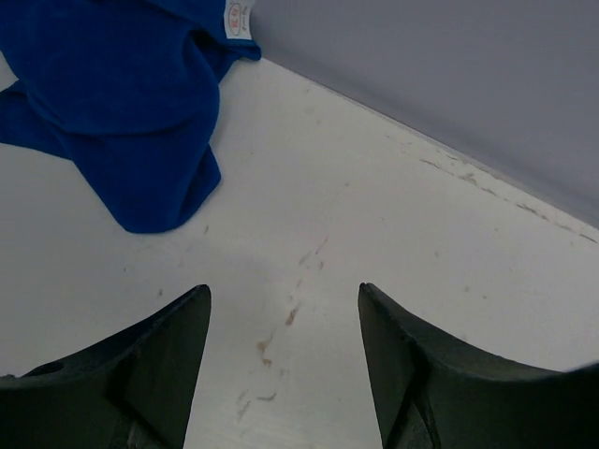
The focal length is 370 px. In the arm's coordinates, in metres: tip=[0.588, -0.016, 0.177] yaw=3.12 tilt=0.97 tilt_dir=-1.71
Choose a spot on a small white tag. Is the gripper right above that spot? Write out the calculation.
Small white tag: at (238, 23)
Spot straight below the gripper: (259, 278)
Gap right in the image ≈ -0.024 m
Gap up in the image ≈ 0.205 m
Image right, in the arm's axes = (cos(yaw), sin(yaw)) = (cos(3.12), sin(3.12)) = (-1.000, 0.022)
Image up, in the arm's axes = (-sin(yaw), cos(yaw)) = (-0.022, -1.000)
Move = gap right × image right + gap up × image up = -0.024 × (-1.000, 0.022) + 0.205 × (-0.022, -1.000) = (0.019, -0.206) m
New position = tip + move = (0.588, -0.016) + (0.019, -0.206) = (0.607, -0.222) m
Distance to move = √(0.019² + (-0.206)²) = 0.207 m
Lined up (within 0.02 m)? 0.207 ≥ 0.02, so no
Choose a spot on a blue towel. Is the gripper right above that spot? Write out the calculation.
Blue towel: at (115, 91)
Spot straight below the gripper: (259, 278)
Gap right in the image ≈ -0.111 m
Gap up in the image ≈ 0.136 m
Image right, in the arm's axes = (cos(yaw), sin(yaw)) = (cos(3.12), sin(3.12)) = (-1.000, 0.022)
Image up, in the arm's axes = (-sin(yaw), cos(yaw)) = (-0.022, -1.000)
Move = gap right × image right + gap up × image up = -0.111 × (-1.000, 0.022) + 0.136 × (-0.022, -1.000) = (0.108, -0.138) m
New position = tip + move = (0.588, -0.016) + (0.108, -0.138) = (0.696, -0.154) m
Distance to move = √(0.108² + (-0.138)²) = 0.175 m
Lined up (within 0.02 m)? 0.175 ≥ 0.02, so no
